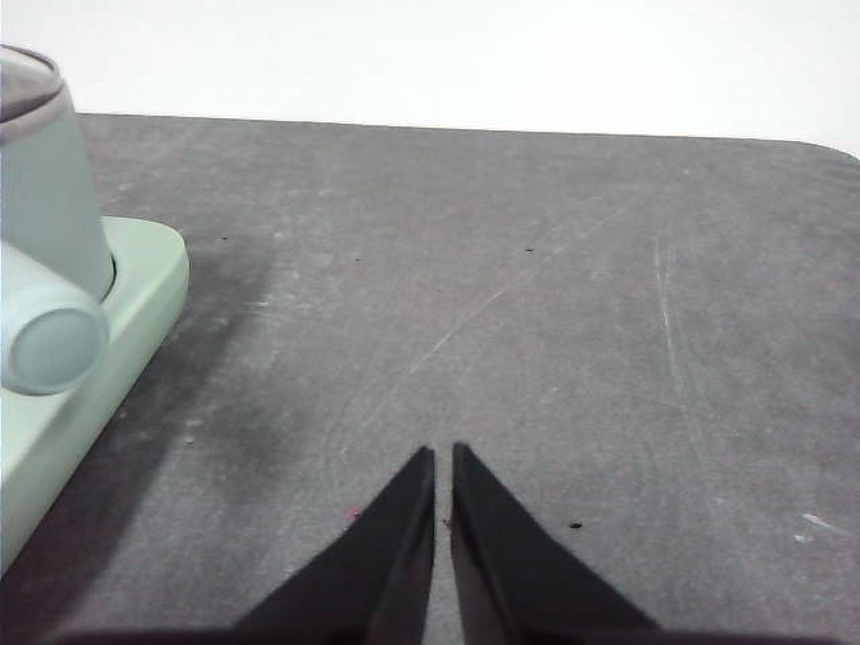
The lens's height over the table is 20.7 cm.
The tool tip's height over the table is 11.2 cm.
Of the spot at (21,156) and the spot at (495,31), the spot at (495,31) is lower.
